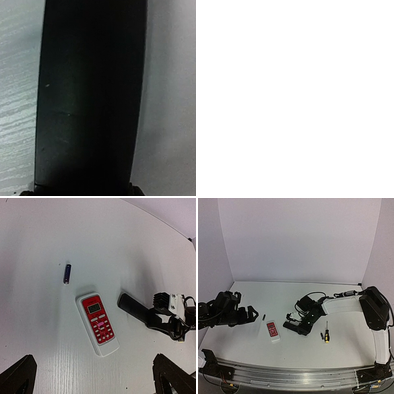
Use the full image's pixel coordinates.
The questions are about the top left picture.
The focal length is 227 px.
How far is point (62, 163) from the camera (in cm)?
7.9
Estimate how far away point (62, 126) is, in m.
0.08
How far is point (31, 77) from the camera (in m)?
0.09
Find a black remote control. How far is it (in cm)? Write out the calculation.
Position in the image: (90, 72)
Edge pixels: (38, 91), (140, 99)
Apparent size = √((140 − 38)² + (99 − 91)²) = 102 px
Actual size ≈ 3.7 cm
Depth = focal length × actual size / apparent size = 227 × 3.7 / 102 = 8.2 cm
